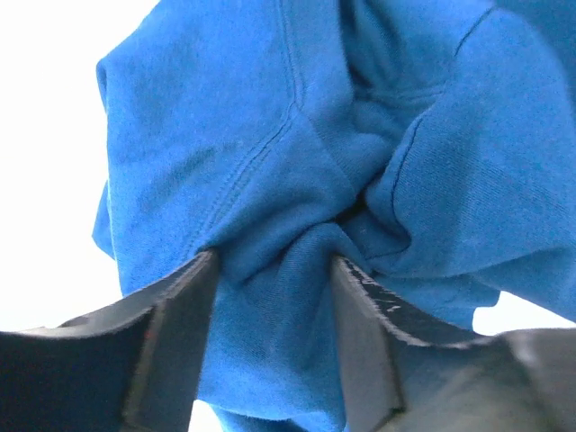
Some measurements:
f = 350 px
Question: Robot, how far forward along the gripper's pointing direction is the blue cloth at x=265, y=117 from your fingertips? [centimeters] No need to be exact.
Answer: 3

